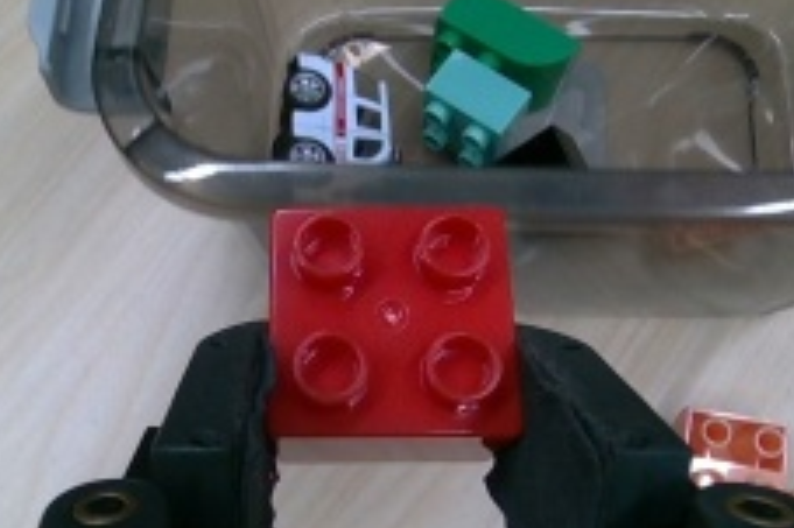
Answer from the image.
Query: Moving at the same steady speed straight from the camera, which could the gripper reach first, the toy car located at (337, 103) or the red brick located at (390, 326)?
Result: the red brick
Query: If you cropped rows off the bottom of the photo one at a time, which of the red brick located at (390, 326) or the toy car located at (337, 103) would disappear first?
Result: the red brick
